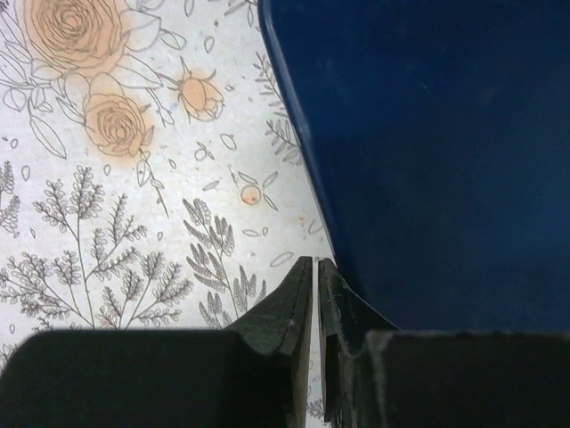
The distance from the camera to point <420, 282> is 14.0 cm.
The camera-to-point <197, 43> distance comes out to 15.9 cm.
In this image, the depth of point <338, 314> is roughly 8.8 cm.
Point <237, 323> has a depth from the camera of 8.6 cm.
